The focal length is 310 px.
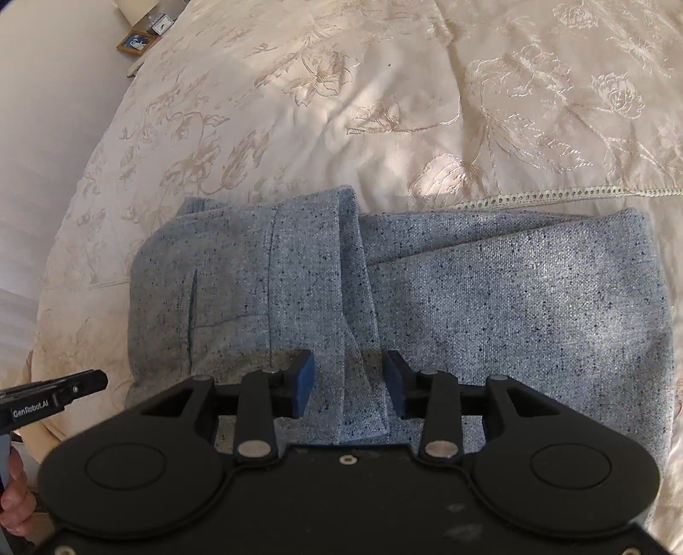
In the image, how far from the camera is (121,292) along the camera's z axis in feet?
0.986

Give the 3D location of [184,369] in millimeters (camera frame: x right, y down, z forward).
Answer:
(-101, 55, 167)

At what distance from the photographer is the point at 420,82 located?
0.688 ft

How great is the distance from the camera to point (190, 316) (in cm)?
17.5

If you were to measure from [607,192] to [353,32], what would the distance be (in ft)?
0.950

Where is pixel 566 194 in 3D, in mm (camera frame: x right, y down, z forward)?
(127, -50, 150)

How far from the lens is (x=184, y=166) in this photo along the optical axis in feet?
1.007

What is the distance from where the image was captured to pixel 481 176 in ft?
0.567

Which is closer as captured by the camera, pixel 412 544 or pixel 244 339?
pixel 412 544

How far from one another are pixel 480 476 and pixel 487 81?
24.5cm

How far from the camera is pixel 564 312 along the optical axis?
0.131m

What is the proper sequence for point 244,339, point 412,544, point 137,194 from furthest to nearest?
point 137,194, point 244,339, point 412,544

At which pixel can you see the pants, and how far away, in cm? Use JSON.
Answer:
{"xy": [512, 308], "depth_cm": 14.3}

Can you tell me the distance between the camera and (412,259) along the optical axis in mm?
167

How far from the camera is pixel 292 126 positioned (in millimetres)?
250

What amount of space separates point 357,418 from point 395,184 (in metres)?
0.140

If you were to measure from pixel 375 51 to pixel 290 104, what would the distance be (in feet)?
0.315

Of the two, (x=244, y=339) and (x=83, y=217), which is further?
(x=83, y=217)
